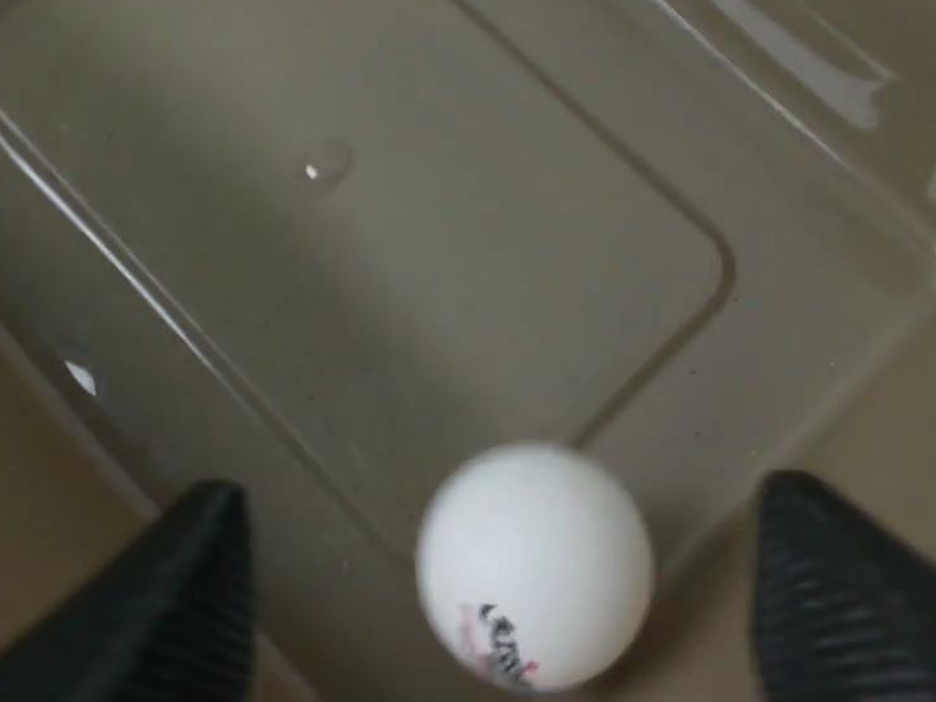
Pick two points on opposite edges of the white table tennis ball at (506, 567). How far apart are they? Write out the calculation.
Real size ≈ 4.3 cm
Opposite edges: (416, 567), (653, 567)
Size in pixels = 653 - 416 = 237 px
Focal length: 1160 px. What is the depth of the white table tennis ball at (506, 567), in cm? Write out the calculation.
Depth = focal length · real size / size in pixels = 1160 · 4.3 / 237 = 21.0 cm
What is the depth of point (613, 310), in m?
0.253
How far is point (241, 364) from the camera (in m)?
0.257
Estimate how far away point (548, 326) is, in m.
0.253
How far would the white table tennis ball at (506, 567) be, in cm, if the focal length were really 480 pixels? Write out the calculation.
Depth = focal length · real size / size in pixels = 480 · 4.3 / 237 = 8.7 cm
